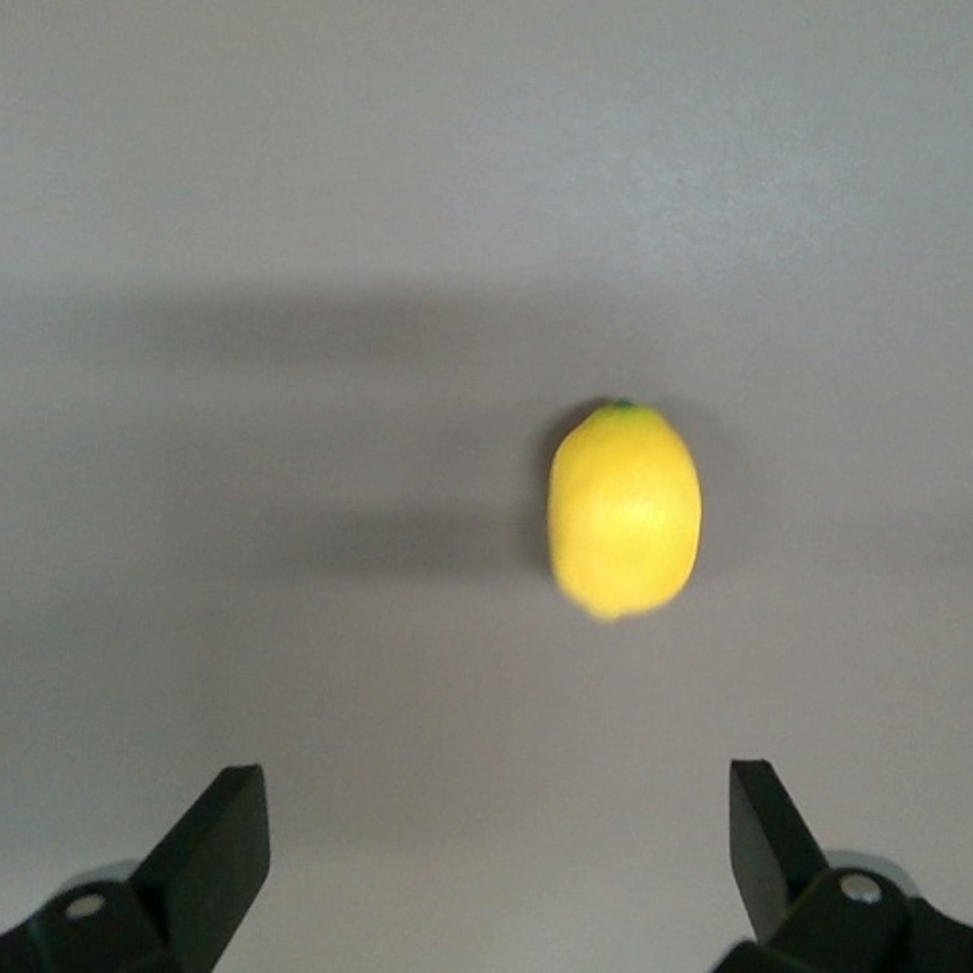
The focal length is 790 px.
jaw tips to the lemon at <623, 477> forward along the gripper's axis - 5 inches
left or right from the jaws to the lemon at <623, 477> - right
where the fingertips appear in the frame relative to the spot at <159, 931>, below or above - above
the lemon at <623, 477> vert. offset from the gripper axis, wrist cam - 2 inches up
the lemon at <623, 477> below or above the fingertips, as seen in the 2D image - above
